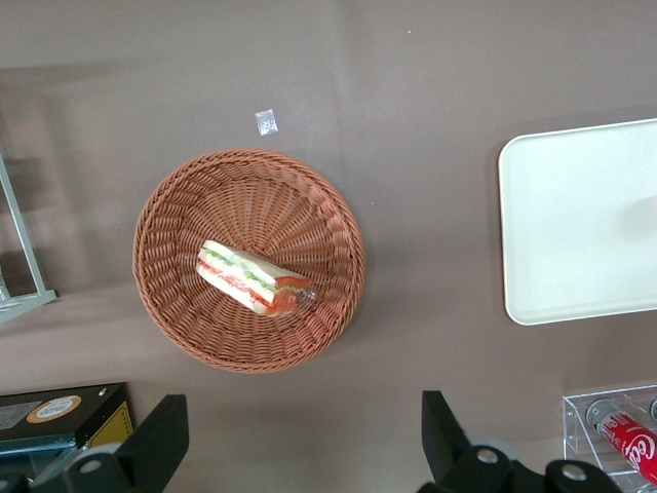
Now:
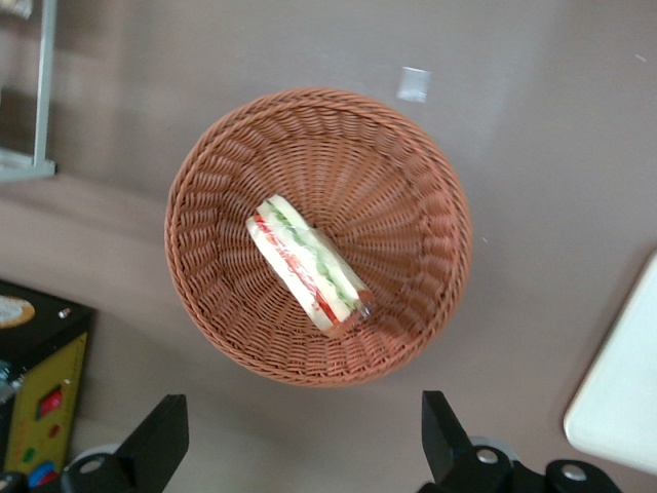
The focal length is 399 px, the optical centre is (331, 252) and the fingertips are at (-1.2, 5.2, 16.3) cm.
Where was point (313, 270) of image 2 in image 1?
[243, 278]
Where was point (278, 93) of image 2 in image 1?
[172, 173]
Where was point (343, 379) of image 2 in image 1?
[313, 349]
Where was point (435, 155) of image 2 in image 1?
[294, 164]
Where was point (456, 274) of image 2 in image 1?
[351, 237]
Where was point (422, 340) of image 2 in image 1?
[353, 294]
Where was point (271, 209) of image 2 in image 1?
[206, 251]
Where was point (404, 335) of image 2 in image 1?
[342, 297]
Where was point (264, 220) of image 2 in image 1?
[204, 261]
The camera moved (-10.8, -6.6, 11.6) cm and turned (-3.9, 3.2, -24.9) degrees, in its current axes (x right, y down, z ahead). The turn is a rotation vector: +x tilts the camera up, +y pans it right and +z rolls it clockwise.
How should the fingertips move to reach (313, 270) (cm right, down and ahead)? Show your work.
Match in image 1: (243, 278)
Lens distortion: small
With the camera's turn undone = (243, 278) rotated by (3.9, -3.2, 24.9) degrees = (223, 207)
Shift in x = 223 - 313 = -90 px
Pixels from centre = 223 - 331 = -108 px
Depth = (focal length * move right - pixels from centre * move ahead) / shift = (399 * (-10.8) - (-108) * 11.6) / (-90) = (-4309.2 - (-1252.8)) / (-90) = -3056.4 / (-90) = 34.0 cm
Right of the camera = (x - centre x) * depth / focal length = (313 - 331) * 34.0 / 399 = -1.5 cm
Down from the camera = (y - centre y) * depth / focal length = (270 - 252) * 34.0 / 399 = 1.5 cm
Offset = (right, down, depth) - fingertips = (-1.5, 1.5, 34.0) - (-1.2, 5.2, 16.3) = (-0.3, -3.7, 17.7) cm
Between the fingers? no
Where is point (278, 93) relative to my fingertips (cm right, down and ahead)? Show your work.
Match in image 1: (172, 173)
Lens distortion: small
With the camera's turn undone = (172, 173) rotated by (3.9, -3.2, 24.9) degrees = (199, 76)
Shift in x = 199 - 278 = -79 px
Pixels from centre = 199 - 331 = -132 px
Depth = (focal length * move right - pixels from centre * move ahead) / shift = (399 * (-10.8) - (-132) * 11.6) / (-79) = (-4309.2 - (-1531.2)) / (-79) = -2778 / (-79) = 35.2 cm
Right of the camera = (x - centre x) * depth / focal length = (278 - 331) * 35.2 / 399 = -4.7 cm
Down from the camera = (y - centre y) * depth / focal length = (93 - 252) * 35.2 / 399 = -14.0 cm
Offset = (right, down, depth) - fingertips = (-4.7, -14.0, 35.2) - (-1.2, 5.2, 16.3) = (-3.5, -19.2, 18.9) cm
Between the fingers? no
